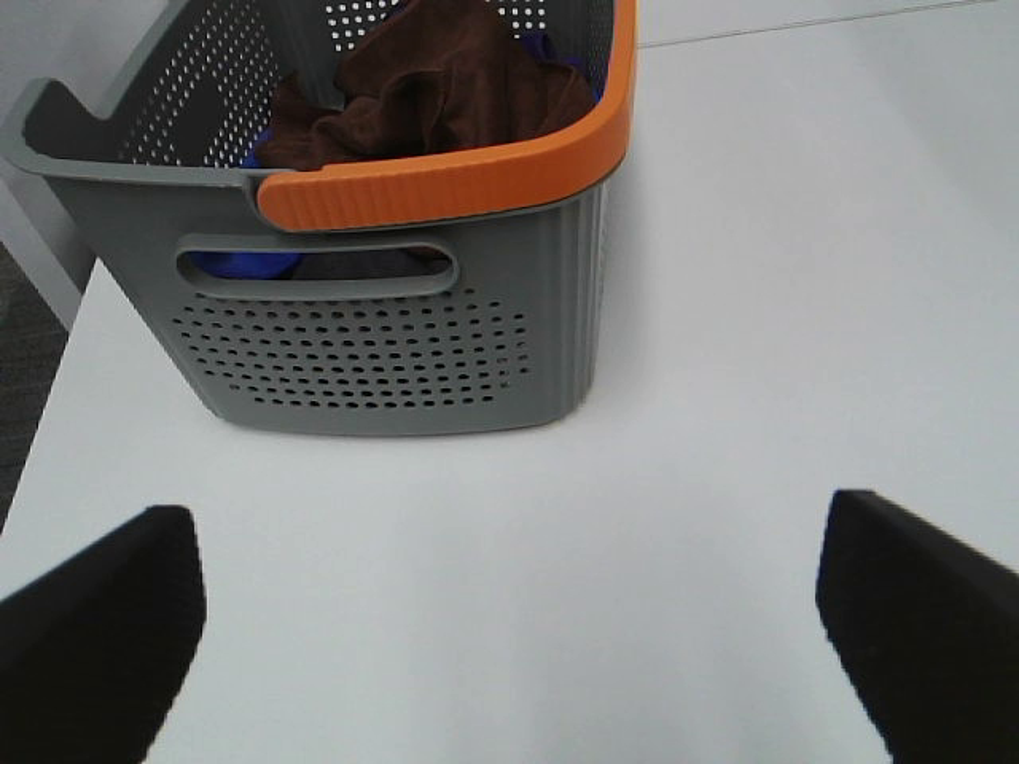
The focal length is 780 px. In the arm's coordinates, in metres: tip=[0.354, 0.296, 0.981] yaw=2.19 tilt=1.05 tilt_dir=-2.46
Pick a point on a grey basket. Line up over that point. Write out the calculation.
Grey basket: at (384, 343)
Going straight down, the gripper lands: below the picture
Gap right in the picture ≈ -0.069 m
Gap up in the picture ≈ 0.178 m
Picture right, in the arm's axes = (cos(yaw), sin(yaw)) = (cos(2.19), sin(2.19)) = (-0.580, 0.814)
Picture up, in the arm's axes = (-sin(yaw), cos(yaw)) = (-0.814, -0.580)
Move = gap right × picture right + gap up × picture up = -0.069 × (-0.580, 0.814) + 0.178 × (-0.814, -0.580) = (-0.105, -0.159) m
New position = tip + move = (0.354, 0.296) + (-0.105, -0.159) = (0.249, 0.137) m
Distance to move = √((-0.105)² + (-0.159)²) = 0.191 m
Lined up already (within 0.02 m)? 0.191 ≥ 0.02, so no
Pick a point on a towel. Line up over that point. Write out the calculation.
Towel: at (429, 89)
Going straight down, the gripper lands: below the picture
Gap right in the picture ≈ -0.065 m
Gap up in the picture ≈ 0.395 m
Picture right, in the arm's axes = (cos(yaw), sin(yaw)) = (cos(2.19), sin(2.19)) = (-0.580, 0.814)
Picture up, in the arm's axes = (-sin(yaw), cos(yaw)) = (-0.814, -0.580)
Move = gap right × picture right + gap up × picture up = -0.065 × (-0.580, 0.814) + 0.395 × (-0.814, -0.580) = (-0.284, -0.282) m
New position = tip + move = (0.354, 0.296) + (-0.284, -0.282) = (0.070, 0.014) m
Distance to move = √((-0.284)² + (-0.282)²) = 0.400 m
Lined up already (within 0.02 m)? 0.400 ≥ 0.02, so no
